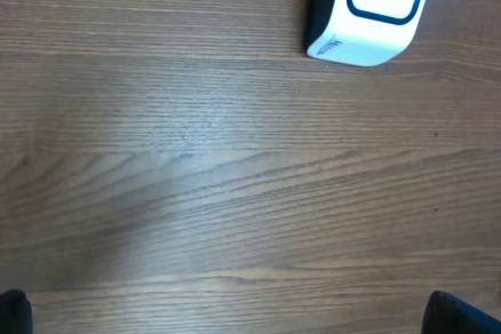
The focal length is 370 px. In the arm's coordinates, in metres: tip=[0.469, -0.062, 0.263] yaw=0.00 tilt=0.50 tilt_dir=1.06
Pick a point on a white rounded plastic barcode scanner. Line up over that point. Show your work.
White rounded plastic barcode scanner: at (365, 4)
Spot straight below the gripper: (147, 207)
Offset right in the image ≈ 0.182 m
Offset up in the image ≈ 0.185 m
Image right, in the arm's axes = (cos(yaw), sin(yaw)) = (cos(0.00), sin(0.00)) = (1.000, 0.000)
Image up, in the arm's axes = (-sin(yaw), cos(yaw)) = (0.000, 1.000)
Move = offset right · image right + offset up · image up = 0.182 · (1.000, 0.000) + 0.185 · (0.000, 1.000) = (0.182, 0.185) m
New position = tip + move = (0.469, -0.062) + (0.182, 0.185) = (0.651, 0.123) m
Distance to move = √(0.182² + 0.185²) = 0.260 m
Lined up to begin with (within 0.02 m)? 0.260 ≥ 0.02, so no
